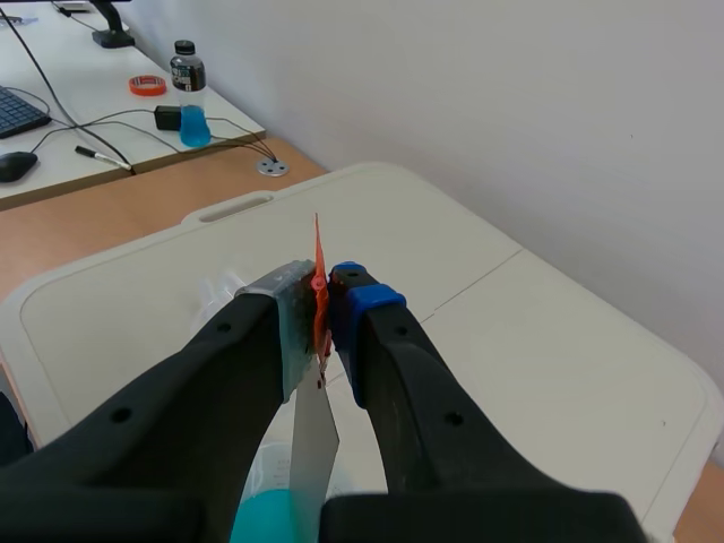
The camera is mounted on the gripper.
(1) Depth to point (x=160, y=302), please. (Unit: centimeters) Return JSON.
Solution: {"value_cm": 44.3}
(2) Depth to point (x=17, y=105), please. (Unit: centimeters) Return JSON.
Solution: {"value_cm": 101.9}
(3) Depth to point (x=485, y=293), please. (Unit: centimeters) Return JSON.
Solution: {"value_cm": 52.6}
(4) Depth to point (x=615, y=451), please. (Unit: centimeters) Return JSON.
Solution: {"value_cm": 40.2}
